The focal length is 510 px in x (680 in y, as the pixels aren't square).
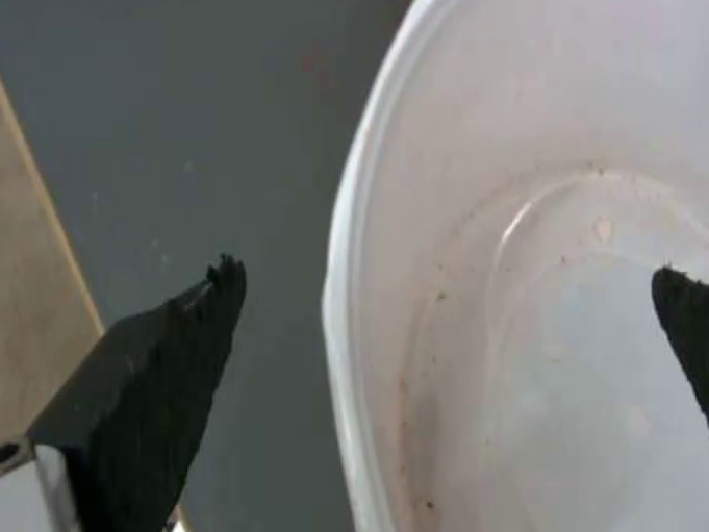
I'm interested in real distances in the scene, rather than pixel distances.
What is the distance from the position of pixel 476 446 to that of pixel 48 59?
0.252 metres

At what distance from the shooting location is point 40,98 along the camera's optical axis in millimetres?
263

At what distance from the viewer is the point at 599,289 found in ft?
0.721

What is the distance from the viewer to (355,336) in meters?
0.121

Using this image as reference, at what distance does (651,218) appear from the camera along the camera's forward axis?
0.231 meters

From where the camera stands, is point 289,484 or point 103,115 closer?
point 289,484

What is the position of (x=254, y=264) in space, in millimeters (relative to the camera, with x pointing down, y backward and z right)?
(0, -230, -43)

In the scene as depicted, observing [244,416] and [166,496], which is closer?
[166,496]

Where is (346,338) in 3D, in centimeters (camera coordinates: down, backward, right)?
(1.3, -12.0, -0.2)

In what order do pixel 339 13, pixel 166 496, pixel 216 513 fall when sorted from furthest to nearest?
pixel 339 13, pixel 216 513, pixel 166 496

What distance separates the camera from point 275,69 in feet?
0.886

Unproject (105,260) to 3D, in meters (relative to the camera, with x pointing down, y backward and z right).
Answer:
(-0.002, -0.228, -0.105)

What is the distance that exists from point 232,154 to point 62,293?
95.1 centimetres

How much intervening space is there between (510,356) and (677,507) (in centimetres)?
7.9

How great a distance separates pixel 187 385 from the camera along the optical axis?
4.12 inches

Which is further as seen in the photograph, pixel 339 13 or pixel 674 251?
pixel 339 13

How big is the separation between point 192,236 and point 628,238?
20.2 centimetres

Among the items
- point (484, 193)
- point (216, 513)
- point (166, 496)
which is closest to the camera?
point (166, 496)

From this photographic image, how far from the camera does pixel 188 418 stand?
0.344 feet

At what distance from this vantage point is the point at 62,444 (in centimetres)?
7.8

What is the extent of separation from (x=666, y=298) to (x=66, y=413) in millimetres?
125

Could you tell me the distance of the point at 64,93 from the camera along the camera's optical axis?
26.5 centimetres

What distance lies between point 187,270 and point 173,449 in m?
0.137
